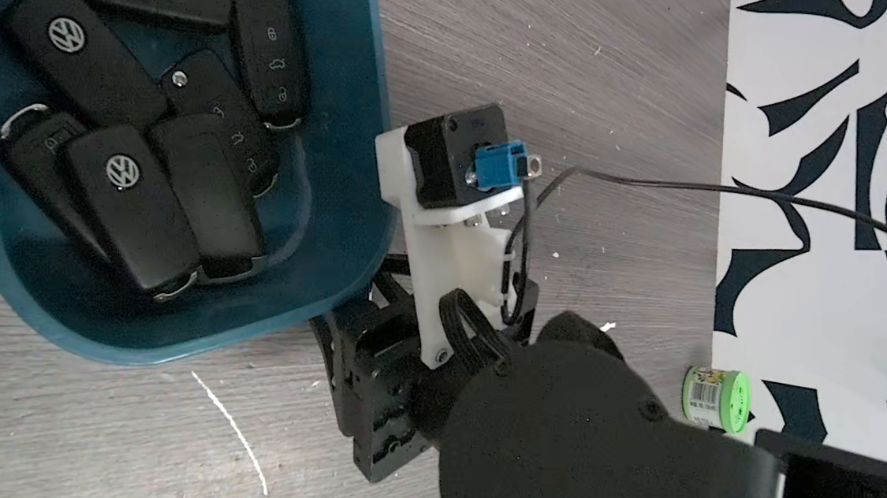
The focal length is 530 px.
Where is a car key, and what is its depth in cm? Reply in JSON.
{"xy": [53, 27], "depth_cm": 20.0}
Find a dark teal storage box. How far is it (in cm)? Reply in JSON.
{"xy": [326, 217], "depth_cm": 28.4}
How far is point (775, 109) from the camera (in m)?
0.716
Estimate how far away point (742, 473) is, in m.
0.104
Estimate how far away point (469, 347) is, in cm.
20.8
